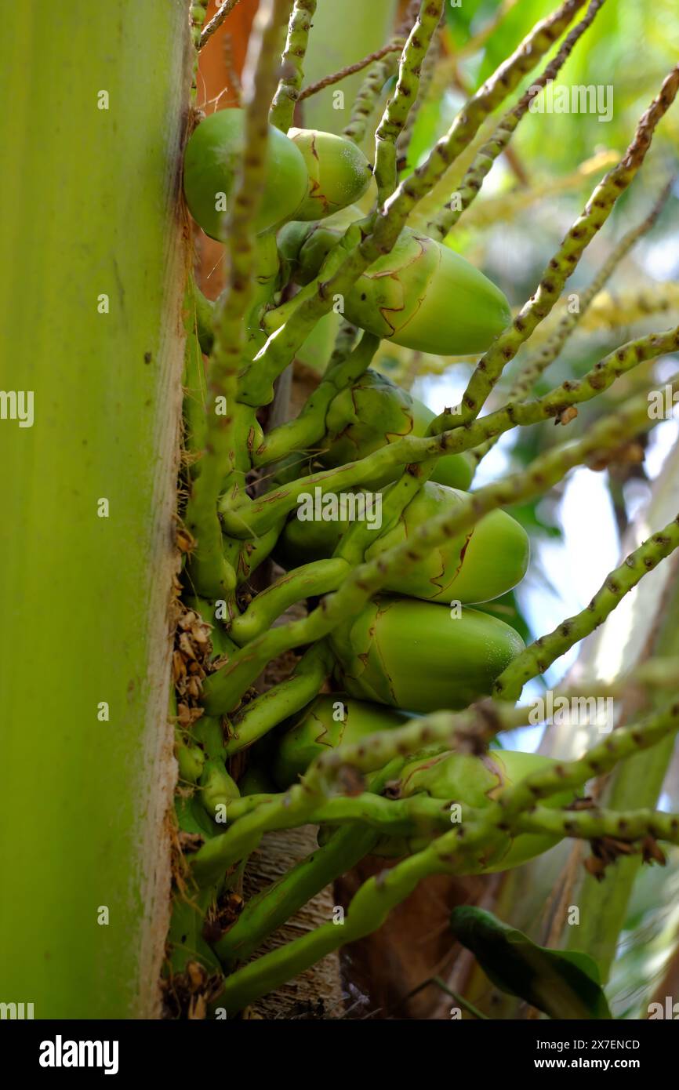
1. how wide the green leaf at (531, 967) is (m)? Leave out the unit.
0.041
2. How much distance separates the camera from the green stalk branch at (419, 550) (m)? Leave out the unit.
0.959
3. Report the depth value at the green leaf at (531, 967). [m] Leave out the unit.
1.232
